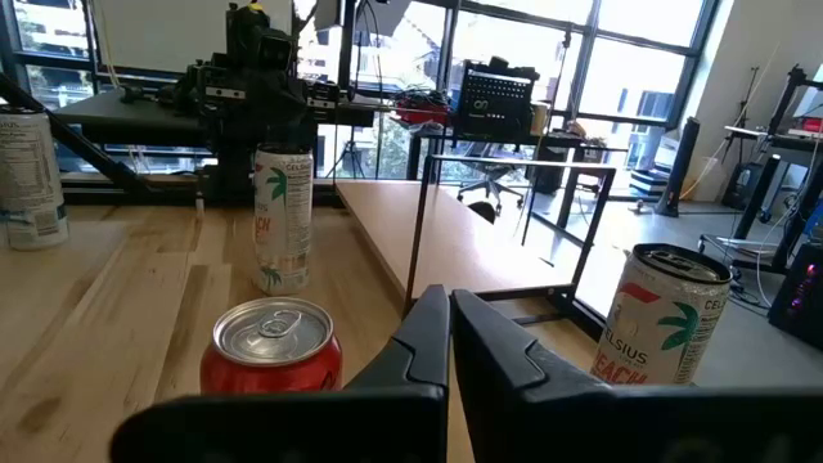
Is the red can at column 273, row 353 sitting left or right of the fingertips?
left
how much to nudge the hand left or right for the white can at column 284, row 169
left: 14.1 centimeters
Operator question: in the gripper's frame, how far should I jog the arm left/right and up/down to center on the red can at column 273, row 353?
left: 7.4 centimeters, down: 5.6 centimeters
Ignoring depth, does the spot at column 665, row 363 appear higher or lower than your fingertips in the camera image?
lower
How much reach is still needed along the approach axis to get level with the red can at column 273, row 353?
5.4 centimeters
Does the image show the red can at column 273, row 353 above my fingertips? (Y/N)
N
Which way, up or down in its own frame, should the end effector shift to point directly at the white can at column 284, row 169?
down
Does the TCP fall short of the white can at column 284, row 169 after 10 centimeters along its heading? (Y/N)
Y
